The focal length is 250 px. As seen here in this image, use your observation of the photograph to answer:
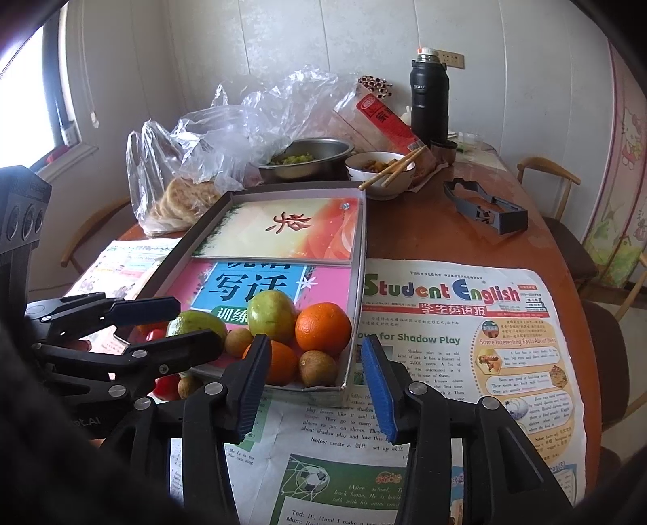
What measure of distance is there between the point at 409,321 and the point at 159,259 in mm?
351

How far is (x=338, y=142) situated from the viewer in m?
0.435

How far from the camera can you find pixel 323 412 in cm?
16.1

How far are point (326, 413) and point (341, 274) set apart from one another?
0.442 feet

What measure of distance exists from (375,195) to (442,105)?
1.254ft

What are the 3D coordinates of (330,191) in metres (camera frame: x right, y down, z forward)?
(0.018, -0.125, 0.355)

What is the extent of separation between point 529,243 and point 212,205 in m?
0.500

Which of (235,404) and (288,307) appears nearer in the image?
(235,404)

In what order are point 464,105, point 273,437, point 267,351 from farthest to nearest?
point 464,105 > point 273,437 > point 267,351

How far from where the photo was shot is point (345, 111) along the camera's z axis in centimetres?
43.1

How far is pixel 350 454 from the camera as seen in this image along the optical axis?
135 millimetres

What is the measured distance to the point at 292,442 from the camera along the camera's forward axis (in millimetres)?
145

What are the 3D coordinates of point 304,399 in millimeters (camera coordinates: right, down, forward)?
(-9, 81, 149)

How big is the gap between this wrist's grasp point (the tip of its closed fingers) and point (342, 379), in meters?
0.043

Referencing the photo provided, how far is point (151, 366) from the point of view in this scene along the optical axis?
3.47 inches

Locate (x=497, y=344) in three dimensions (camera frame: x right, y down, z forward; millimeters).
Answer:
(159, 61, 174)

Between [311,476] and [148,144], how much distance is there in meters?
0.464

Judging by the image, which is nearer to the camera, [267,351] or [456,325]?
[267,351]

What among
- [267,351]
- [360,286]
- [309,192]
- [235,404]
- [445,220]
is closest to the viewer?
[235,404]

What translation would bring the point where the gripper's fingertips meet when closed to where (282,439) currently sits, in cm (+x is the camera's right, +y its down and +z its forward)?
(-2.7, 7.8, 1.8)

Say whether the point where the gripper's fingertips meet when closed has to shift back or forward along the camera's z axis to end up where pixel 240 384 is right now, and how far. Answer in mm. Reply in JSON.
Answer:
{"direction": "back", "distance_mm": 48}

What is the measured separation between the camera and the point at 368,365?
9.9 centimetres

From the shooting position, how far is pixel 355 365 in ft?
0.601

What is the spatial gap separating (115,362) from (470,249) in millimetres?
344

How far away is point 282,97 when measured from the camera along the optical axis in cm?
38.4

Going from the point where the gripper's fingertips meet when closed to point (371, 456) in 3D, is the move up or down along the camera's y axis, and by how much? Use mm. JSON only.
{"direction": "down", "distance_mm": 83}

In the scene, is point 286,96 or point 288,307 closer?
point 288,307
